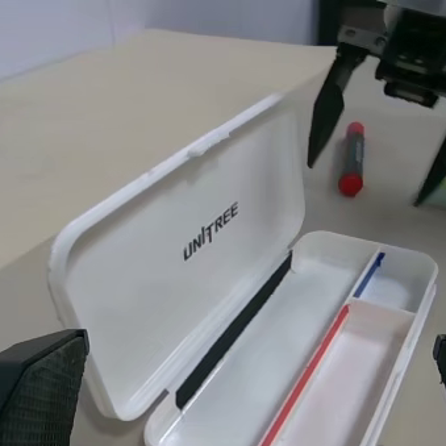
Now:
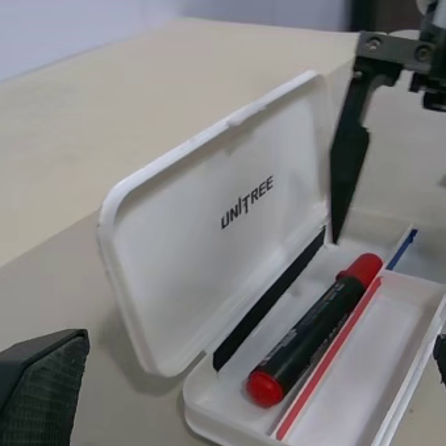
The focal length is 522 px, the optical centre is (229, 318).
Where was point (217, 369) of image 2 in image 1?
[181, 407]
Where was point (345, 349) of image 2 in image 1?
[313, 382]
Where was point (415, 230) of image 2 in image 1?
[382, 254]
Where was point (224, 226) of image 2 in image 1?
[186, 258]
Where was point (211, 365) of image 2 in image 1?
[173, 404]
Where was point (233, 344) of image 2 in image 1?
[197, 380]
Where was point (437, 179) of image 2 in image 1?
[406, 199]
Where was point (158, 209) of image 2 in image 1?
[114, 247]
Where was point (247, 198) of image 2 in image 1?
[211, 226]
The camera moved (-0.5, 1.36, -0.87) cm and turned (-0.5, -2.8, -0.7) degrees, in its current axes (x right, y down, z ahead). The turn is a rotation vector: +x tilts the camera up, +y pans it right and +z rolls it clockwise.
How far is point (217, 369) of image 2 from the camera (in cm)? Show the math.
Match in image 1: (181, 407)
Lens distortion: small
With the camera's turn undone = (181, 407) rotated by (0.5, 2.8, 0.7) degrees = (206, 402)
Disparity in y = 402 - 369 = 33 px
Pixels from centre = 402 - 318 = 84 px
Depth = (focal length * move down - pixels from centre * move ahead) / disparity = (522 * 1.36 - 84 * (-0.87)) / 33 = (709.92 - (-73.08)) / 33 = 783 / 33 = 23.7 cm
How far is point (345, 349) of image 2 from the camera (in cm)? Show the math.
Match in image 1: (313, 382)
Lens distortion: small
With the camera's turn undone = (313, 382) rotated by (0.5, 2.8, 0.7) degrees = (339, 379)
Disparity in y = 379 - 349 = 30 px
Pixels from centre = 379 - 318 = 61 px
Depth = (focal length * move down - pixels from centre * move ahead) / disparity = (522 * 1.36 - 61 * (-0.87)) / 30 = (709.92 - (-53.07)) / 30 = 762.99 / 30 = 25.4 cm
